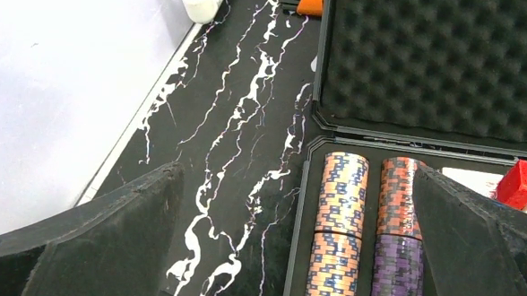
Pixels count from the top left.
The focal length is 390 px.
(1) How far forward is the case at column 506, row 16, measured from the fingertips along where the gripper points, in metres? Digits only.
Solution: 0.197
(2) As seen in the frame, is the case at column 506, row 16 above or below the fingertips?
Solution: above
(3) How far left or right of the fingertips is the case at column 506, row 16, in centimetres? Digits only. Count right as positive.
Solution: +17.3
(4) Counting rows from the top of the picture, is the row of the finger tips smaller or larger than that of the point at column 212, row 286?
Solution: smaller
